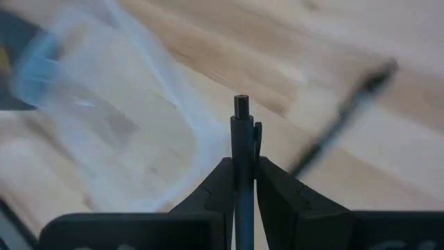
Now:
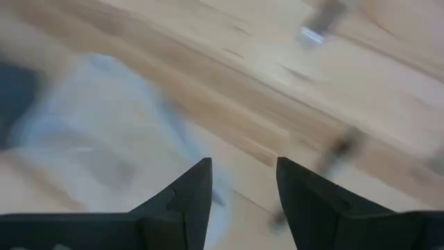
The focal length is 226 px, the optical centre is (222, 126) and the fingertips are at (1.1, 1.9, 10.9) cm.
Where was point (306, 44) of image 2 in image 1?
out of view
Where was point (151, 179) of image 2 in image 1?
[149, 138]
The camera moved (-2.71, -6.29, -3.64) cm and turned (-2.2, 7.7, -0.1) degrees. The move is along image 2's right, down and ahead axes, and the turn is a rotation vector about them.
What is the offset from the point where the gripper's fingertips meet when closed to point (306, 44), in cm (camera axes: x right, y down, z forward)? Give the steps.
Match in image 1: out of view, so can't triangulate
Depth ≈ 24.3 cm
Right of the camera = (x − centre x) × depth ÷ focal length = (306 − 222) × 24.3 ÷ 226 = 9.0 cm
Down from the camera = (y − centre y) × depth ÷ focal length = (44 − 126) × 24.3 ÷ 226 = -8.8 cm
Offset = (right, down, depth) − fingertips = (9.0, -8.8, 24.3) − (1.1, 1.9, 10.9) = (7.9, -10.7, 13.4) cm
If I closed now, would that point be between the fingertips? no
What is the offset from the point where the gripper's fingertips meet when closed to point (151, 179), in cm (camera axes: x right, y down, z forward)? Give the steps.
Match in image 1: (149, 138)
Lens distortion: small
Corrected for the turn = (149, 138) rotated by (2.2, -7.7, 0.1) degrees = (114, 130)
Disparity in y = 130 − 179 = -49 px
Pixels from centre = 130 − 126 = 4 px
Depth = (focal length × move down − pixels from centre × move ahead) ÷ disparity = (226 × (-6.29) − 4 × (-3.64)) ÷ (-49) = (-1421.54 − (-14.56)) ÷ (-49) = -1406.98 ÷ (-49) = 28.7 cm
Right of the camera ≈ -9.1 cm
Down from the camera ≈ 6.9 cm
Offset = (right, down, depth) − fingertips = (-9.1, 6.9, 28.7) − (1.1, 1.9, 10.9) = (-10.2, 5.0, 17.8) cm
If I closed now, would that point be between the fingertips? no
